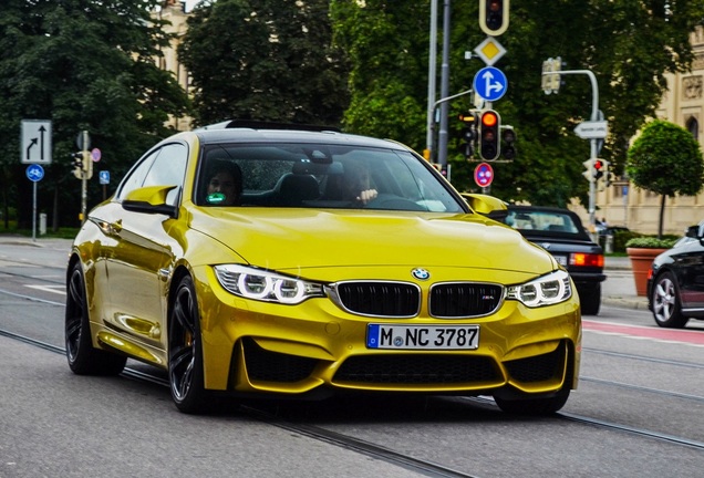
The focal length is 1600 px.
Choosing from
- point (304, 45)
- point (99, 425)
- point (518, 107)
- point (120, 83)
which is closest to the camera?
point (99, 425)

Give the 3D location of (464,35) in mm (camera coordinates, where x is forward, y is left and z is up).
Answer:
(49938, -3502, 6331)

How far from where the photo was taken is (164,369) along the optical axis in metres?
8.51

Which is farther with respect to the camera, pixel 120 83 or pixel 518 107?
pixel 120 83

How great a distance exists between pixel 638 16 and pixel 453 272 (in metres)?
42.7

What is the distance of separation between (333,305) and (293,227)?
692mm

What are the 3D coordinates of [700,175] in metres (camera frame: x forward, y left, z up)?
(60.88, -13.23, 2.42)

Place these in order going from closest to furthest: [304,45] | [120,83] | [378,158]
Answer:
[378,158]
[120,83]
[304,45]

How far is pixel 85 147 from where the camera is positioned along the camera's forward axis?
49375 millimetres

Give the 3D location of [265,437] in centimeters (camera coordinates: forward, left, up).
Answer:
(714, 39, -89)

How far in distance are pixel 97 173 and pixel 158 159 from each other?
180ft

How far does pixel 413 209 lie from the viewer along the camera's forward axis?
8.81m

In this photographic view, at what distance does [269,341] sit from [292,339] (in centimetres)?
12

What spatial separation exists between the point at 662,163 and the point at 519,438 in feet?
177

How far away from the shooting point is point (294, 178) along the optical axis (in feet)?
28.7

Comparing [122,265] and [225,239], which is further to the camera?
[122,265]

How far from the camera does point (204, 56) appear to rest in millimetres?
75000

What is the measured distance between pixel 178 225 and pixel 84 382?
174 centimetres

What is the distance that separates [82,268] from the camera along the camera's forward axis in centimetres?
1038

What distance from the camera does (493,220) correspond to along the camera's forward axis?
29.1ft

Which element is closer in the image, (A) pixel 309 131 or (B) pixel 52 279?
(A) pixel 309 131

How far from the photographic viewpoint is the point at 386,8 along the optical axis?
5134 centimetres

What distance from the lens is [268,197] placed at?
8.70 m
